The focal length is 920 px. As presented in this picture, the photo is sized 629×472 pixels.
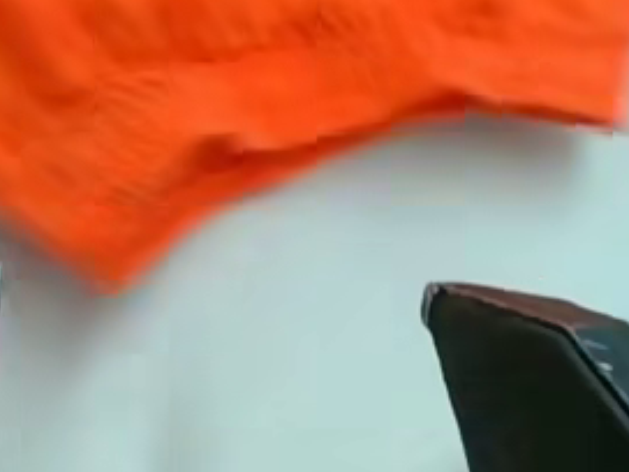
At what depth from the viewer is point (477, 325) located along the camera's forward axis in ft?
0.312

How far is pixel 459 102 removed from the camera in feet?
0.736

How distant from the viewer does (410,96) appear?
0.698 ft

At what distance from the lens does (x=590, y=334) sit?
80 millimetres

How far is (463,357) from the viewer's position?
0.099 m

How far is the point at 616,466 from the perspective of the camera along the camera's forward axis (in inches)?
2.83

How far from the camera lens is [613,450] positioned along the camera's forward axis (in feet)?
0.236

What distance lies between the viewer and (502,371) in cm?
8.9
